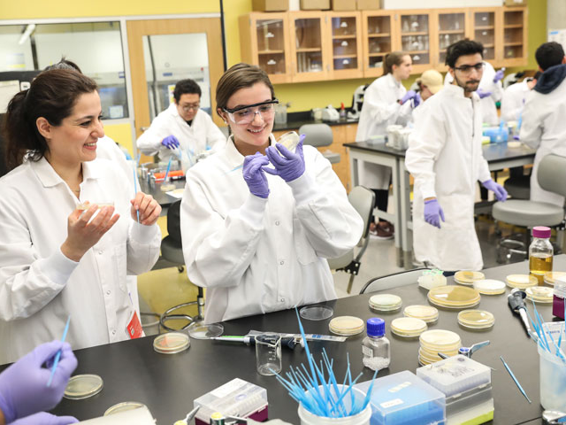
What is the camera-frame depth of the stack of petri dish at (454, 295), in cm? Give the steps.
Edges: (427, 295), (480, 298)
True span across the line of sight ≈ 16.6 cm
Span in pixels = sqrt((480 - 427)^2 + (298 - 295)^2) = 53 px
Focal length ≈ 590 px
Depth = focal length * true span / span in pixels = 590 * 16.6 / 53 = 184.8 cm
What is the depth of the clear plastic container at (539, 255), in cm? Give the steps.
Edges: (541, 226), (541, 285)
True span across the line of sight ≈ 19.5 cm
Span in pixels = 285 - 226 = 59 px
Depth = focal length * true span / span in pixels = 590 * 19.5 / 59 = 195.0 cm
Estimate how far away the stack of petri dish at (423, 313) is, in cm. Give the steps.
Edges: (405, 307), (438, 317)
True span across the line of sight ≈ 10.2 cm
Span in pixels = sqrt((438 - 405)^2 + (317 - 307)^2) = 34 px
Depth = focal length * true span / span in pixels = 590 * 10.2 / 34 = 177.0 cm
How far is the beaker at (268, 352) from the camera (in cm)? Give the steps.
Edges: (268, 334), (268, 376)
True span across the line of sight ≈ 10.4 cm
Span in pixels = 376 - 334 = 42 px
Depth = focal length * true span / span in pixels = 590 * 10.4 / 42 = 146.1 cm
